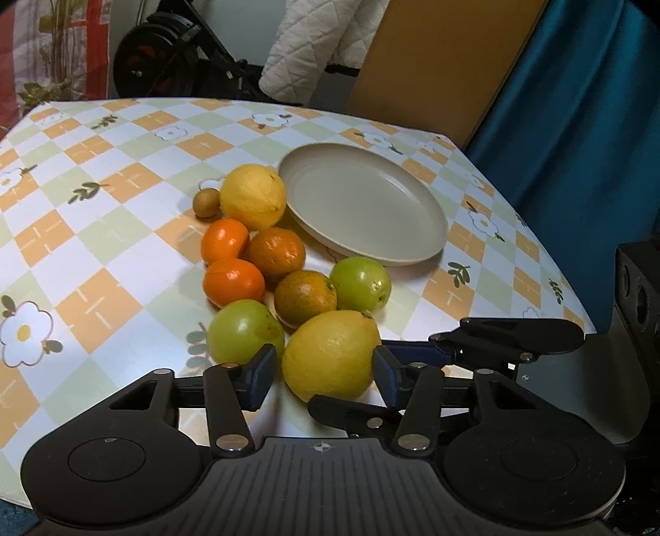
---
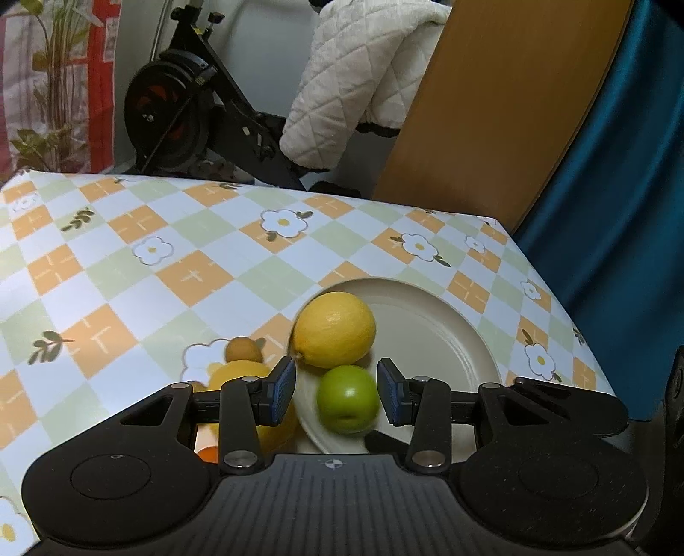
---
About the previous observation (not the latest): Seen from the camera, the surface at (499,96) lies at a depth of 21.5 inches.
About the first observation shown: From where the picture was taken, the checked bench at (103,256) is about 8.2 inches away.
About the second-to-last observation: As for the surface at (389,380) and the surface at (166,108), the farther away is the surface at (166,108).
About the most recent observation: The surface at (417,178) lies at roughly 23.9 inches from the camera.
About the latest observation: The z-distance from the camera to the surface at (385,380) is 5.1 inches.
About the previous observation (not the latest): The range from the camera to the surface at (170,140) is 12.9 inches.
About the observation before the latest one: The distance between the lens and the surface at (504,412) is 2.5 inches.
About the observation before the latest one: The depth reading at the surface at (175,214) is 10.2 inches.
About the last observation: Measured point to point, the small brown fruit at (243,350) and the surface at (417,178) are 20.7 inches apart.
